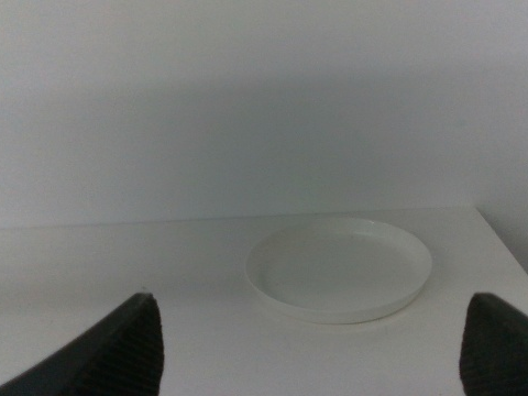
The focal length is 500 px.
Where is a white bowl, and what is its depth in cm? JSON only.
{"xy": [338, 267], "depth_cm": 51.8}
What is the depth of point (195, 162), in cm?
63.7
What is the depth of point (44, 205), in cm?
66.8
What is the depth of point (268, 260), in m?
0.54
